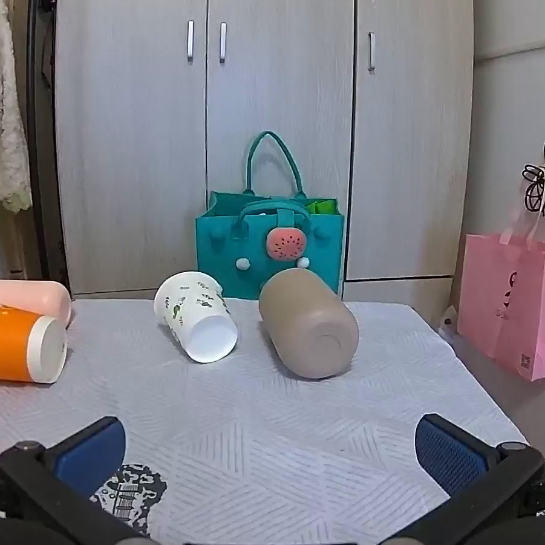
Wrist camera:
Query: Would a gripper starting at the left edge of the image have more or less risk of hitting the pink cup at [27, 297] than one at the right edge?
Result: more
Query: Suppose the brown cup at [308, 330] stays put and the pink cup at [27, 297] gets nudged away from it. Seen from the camera, does the pink cup at [27, 297] slide right or left?
Result: left
Query: Would lifting the pink paper bag at [514, 300] straight up in the picture leave it on the right side of the image?
Result: yes
